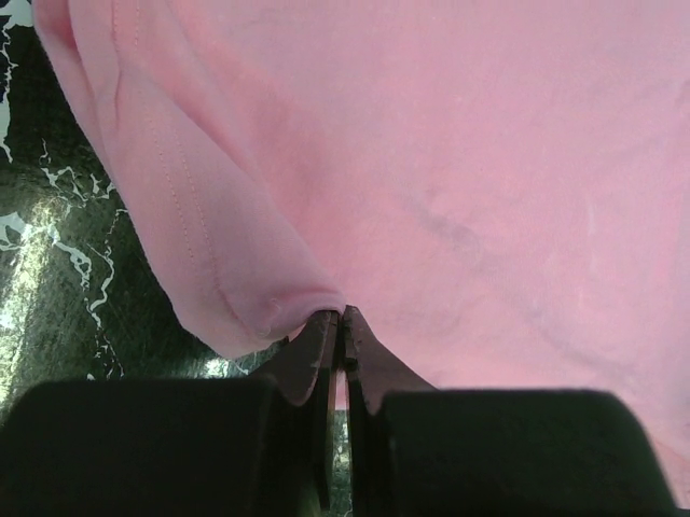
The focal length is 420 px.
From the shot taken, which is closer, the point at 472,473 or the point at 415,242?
the point at 472,473

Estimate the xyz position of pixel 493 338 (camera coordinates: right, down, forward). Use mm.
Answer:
(87, 45, 249)

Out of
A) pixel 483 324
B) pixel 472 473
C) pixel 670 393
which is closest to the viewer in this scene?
pixel 472 473

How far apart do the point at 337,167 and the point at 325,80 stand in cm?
4.0

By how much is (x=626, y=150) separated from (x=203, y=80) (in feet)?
0.909

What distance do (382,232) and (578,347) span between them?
170mm

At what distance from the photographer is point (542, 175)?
0.837 ft

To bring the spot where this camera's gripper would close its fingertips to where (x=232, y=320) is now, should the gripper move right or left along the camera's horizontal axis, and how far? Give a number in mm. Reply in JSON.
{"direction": "left", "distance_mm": 42}

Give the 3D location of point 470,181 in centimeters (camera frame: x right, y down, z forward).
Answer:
(6.9, -4.5, 23.3)

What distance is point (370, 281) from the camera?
0.213m

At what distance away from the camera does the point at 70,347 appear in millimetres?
164

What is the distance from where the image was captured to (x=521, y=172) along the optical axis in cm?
24.8

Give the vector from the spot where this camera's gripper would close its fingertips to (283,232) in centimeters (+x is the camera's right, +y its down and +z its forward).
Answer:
(-2.3, -3.1, 1.6)

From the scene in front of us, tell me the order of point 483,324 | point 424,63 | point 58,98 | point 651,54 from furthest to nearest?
1. point 651,54
2. point 483,324
3. point 424,63
4. point 58,98

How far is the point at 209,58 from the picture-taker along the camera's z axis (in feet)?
0.559

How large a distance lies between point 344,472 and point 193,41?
171mm

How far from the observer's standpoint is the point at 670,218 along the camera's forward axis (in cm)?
31.4

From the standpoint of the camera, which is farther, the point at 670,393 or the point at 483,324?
the point at 670,393

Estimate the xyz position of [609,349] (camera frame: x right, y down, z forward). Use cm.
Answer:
(18.8, 6.2, 29.7)

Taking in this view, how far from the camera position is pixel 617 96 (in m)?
0.276

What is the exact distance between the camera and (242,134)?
0.177 meters

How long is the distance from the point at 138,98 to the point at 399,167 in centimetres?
12.1

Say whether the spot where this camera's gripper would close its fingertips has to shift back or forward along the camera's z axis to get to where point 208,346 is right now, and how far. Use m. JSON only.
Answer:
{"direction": "forward", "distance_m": 0.038}

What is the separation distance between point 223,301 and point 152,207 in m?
0.044

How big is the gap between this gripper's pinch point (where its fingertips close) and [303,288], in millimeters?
21

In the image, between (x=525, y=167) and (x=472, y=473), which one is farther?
(x=525, y=167)

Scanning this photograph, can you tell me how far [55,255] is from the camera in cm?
15.9
